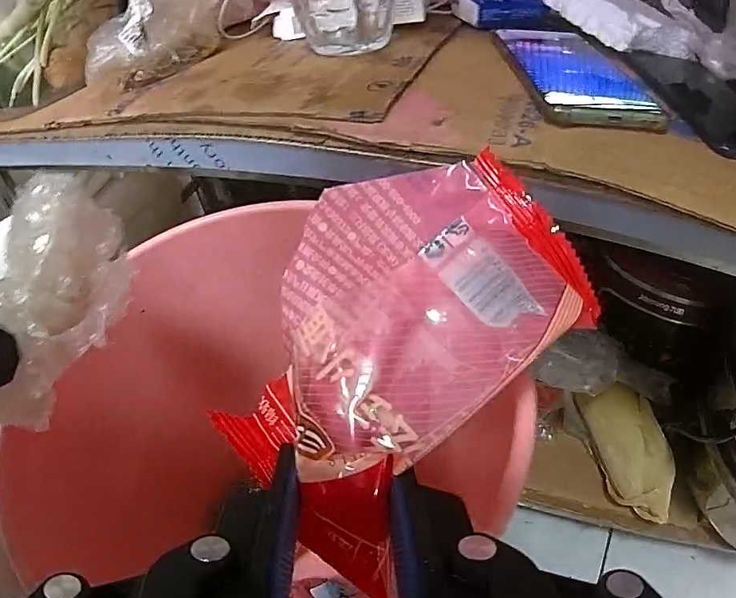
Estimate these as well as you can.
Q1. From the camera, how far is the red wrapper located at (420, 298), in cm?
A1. 11.5 cm.

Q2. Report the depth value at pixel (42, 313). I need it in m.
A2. 0.124 m.

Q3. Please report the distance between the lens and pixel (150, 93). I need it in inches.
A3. 13.4 in.

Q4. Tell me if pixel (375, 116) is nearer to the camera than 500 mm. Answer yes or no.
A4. Yes.

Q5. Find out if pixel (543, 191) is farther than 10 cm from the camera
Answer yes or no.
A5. Yes.

